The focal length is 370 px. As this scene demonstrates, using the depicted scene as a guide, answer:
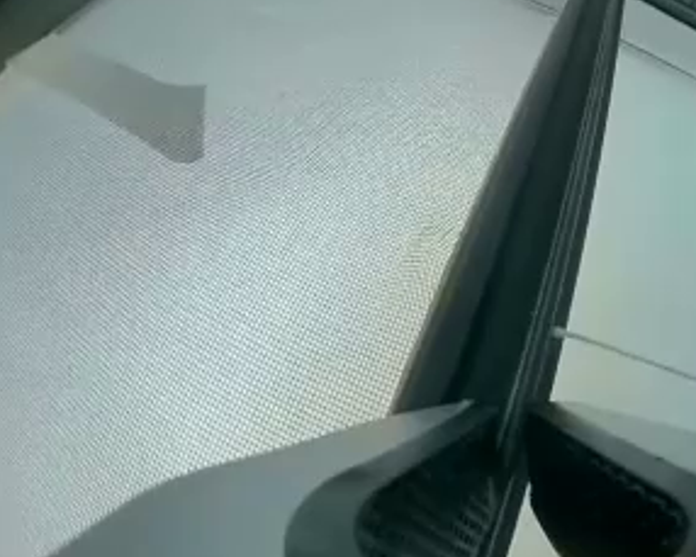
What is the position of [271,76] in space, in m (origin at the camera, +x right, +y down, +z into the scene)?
(-0.066, -0.147, 0.267)

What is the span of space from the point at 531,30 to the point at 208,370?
381 millimetres

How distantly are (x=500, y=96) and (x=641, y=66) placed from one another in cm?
19.1

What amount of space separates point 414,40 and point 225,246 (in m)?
0.23

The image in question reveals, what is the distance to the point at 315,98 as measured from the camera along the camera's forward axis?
254mm

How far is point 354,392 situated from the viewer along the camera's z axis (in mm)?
183

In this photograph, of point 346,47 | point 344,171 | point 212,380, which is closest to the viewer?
point 212,380

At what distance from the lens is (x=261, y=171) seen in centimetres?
23.4

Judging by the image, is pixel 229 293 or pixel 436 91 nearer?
pixel 229 293

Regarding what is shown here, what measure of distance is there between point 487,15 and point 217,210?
301 millimetres

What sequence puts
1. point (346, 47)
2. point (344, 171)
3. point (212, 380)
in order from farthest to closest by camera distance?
point (346, 47) > point (344, 171) > point (212, 380)

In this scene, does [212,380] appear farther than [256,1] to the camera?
No

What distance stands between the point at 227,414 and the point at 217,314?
1.95 inches

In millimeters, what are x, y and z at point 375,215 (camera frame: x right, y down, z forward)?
(15, -36, 215)

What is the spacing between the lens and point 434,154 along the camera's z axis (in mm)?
228

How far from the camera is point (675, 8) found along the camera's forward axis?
202 millimetres

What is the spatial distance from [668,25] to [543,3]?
14.1cm

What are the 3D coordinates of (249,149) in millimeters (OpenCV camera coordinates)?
(-67, -80, 241)

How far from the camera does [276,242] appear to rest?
8.49 inches

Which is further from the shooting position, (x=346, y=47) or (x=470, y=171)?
(x=346, y=47)

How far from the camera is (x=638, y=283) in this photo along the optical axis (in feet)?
0.59

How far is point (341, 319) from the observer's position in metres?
0.20

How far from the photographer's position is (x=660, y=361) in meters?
0.16
